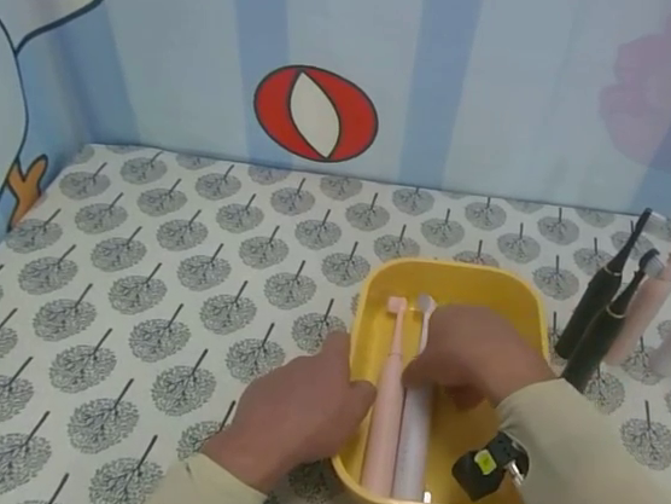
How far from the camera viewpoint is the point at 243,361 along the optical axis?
0.573 m

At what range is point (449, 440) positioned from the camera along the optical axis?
1.681 ft

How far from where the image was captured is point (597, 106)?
63.0cm

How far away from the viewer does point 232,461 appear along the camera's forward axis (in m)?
0.403

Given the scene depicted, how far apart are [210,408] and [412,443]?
0.168 m

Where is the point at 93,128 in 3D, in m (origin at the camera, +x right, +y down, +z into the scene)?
(-0.279, -0.161, 0.776)

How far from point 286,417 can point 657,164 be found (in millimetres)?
525

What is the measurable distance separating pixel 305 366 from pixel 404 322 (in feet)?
0.460

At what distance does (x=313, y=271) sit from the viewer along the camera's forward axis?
648 millimetres

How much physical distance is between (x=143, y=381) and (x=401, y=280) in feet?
0.795

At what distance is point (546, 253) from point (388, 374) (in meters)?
0.259

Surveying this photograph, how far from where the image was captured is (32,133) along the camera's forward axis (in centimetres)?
68.9

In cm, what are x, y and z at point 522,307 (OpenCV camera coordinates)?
(17.3, 5.8, 56.2)

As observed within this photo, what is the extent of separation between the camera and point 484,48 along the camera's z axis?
60.0cm

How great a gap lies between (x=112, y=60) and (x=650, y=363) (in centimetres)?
65.5

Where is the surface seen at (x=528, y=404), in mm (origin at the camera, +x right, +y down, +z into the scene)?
(120, 104, 382)

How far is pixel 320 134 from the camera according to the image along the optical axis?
72.2 centimetres

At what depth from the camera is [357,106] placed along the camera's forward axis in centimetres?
68.2
